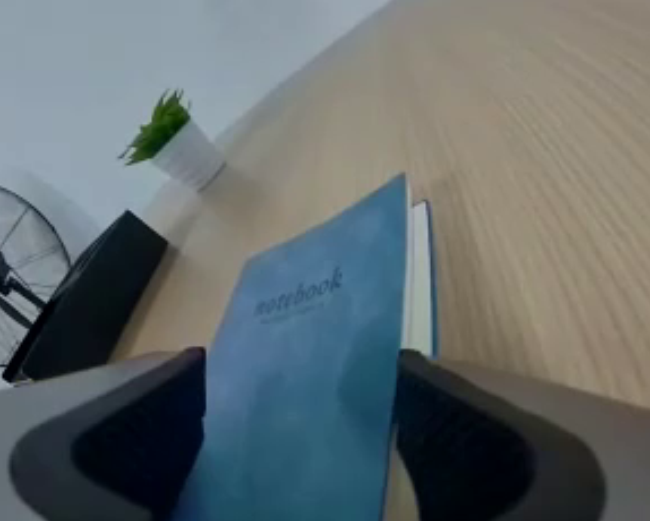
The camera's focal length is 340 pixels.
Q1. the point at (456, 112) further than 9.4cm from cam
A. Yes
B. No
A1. A.

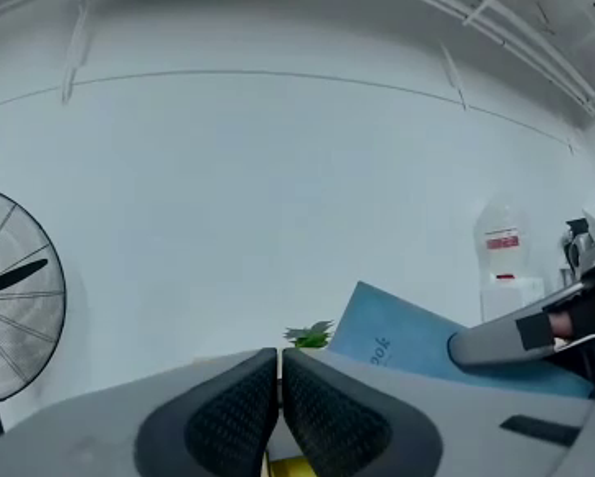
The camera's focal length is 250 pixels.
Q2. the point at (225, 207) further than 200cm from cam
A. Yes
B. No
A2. B.

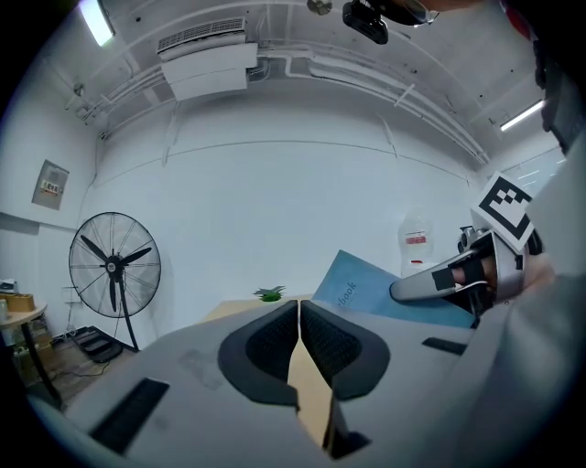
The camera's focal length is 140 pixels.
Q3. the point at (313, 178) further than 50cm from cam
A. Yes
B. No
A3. A.

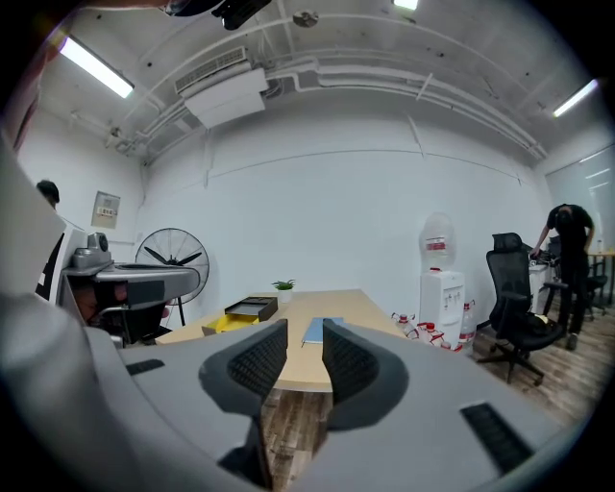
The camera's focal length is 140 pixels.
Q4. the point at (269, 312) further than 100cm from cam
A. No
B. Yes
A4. A.

